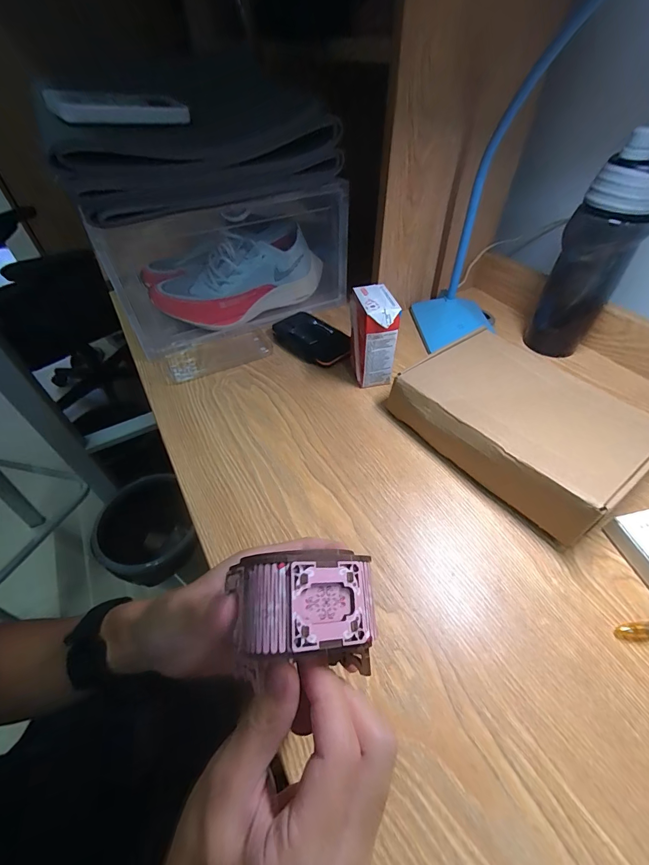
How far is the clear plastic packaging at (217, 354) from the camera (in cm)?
50.5
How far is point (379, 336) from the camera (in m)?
0.42
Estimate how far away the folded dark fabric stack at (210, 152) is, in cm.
39.0
